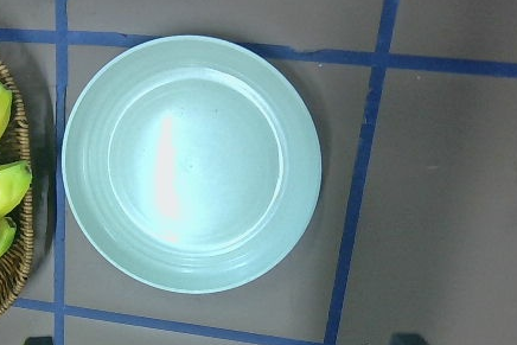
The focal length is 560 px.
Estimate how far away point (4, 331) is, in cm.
51.6
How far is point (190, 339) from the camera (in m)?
0.48
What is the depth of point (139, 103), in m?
0.42
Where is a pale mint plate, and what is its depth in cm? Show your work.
Location: (191, 166)
Edges: (63, 164), (320, 164)
Size in the image = 320 - 63 = 257 px
Actual size ≈ 19.5 cm
Depth = focal length * actual size / size in the image = 560 * 19.5 / 257 = 42.5 cm
